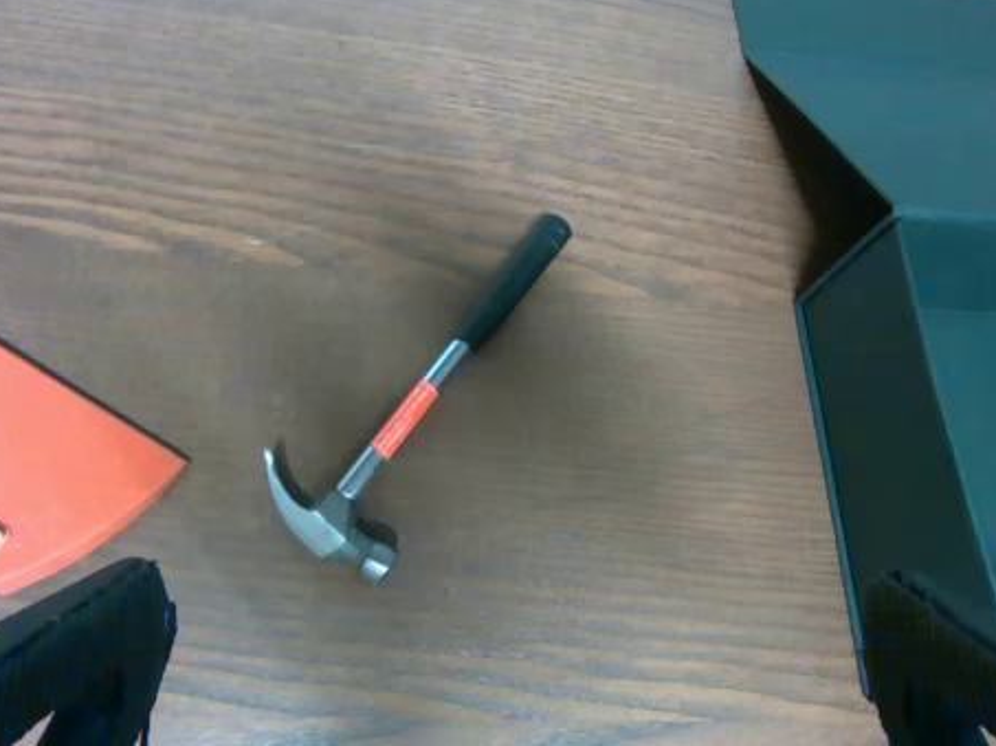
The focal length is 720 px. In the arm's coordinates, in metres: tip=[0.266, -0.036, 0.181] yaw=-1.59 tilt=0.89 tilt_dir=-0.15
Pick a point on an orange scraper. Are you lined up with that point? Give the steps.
Orange scraper: at (27, 472)
Going straight down, the gripper lands at: (431, 648)
Error right in the image ≈ -0.152 m
Error up in the image ≈ 0.056 m
Image right, in the arm's axes = (cos(yaw), sin(yaw)) = (cos(-1.59), sin(-1.59)) = (-0.019, -1.000)
Image up, in the arm's axes = (-sin(yaw), cos(yaw)) = (1.000, -0.019)
Move = error right × image right + error up × image up = -0.152 × (-0.019, -1.000) + 0.056 × (1.000, -0.019) = (0.059, 0.151) m
New position = tip + move = (0.266, -0.036) + (0.059, 0.151) = (0.325, 0.115) m
Distance to move = √(0.059² + 0.151²) = 0.162 m
Lined up (within 0.02 m)? 0.162 ≥ 0.02, so no
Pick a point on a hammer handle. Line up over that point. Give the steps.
Hammer handle: at (550, 232)
Going straight down, the gripper lands at: (431, 648)
Error right in the image ≈ 0.044 m
Error up in the image ≈ 0.182 m
Image right, in the arm's axes = (cos(yaw), sin(yaw)) = (cos(-1.59), sin(-1.59)) = (-0.019, -1.000)
Image up, in the arm's axes = (-sin(yaw), cos(yaw)) = (1.000, -0.019)
Move = error right × image right + error up × image up = 0.044 × (-0.019, -1.000) + 0.182 × (1.000, -0.019) = (0.181, -0.047) m
New position = tip + move = (0.266, -0.036) + (0.181, -0.047) = (0.447, -0.083) m
Distance to move = √(0.181² + (-0.047)²) = 0.187 m
Already lined up (within 0.02 m)? 0.187 ≥ 0.02, so no
